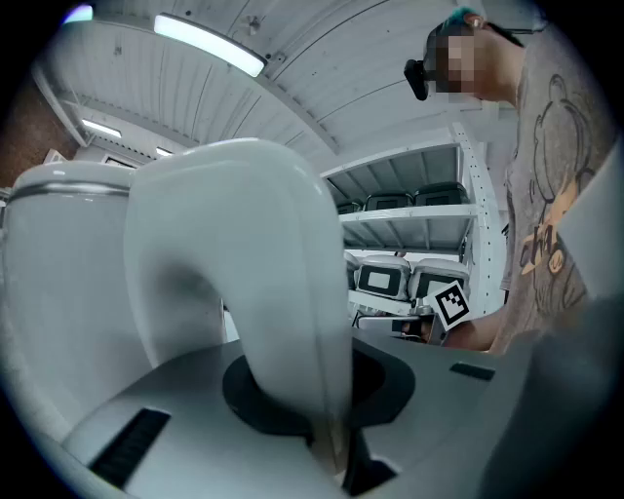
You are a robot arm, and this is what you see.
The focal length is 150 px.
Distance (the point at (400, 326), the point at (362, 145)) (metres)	2.19
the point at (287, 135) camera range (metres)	1.85
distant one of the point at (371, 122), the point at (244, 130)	point at (244, 130)
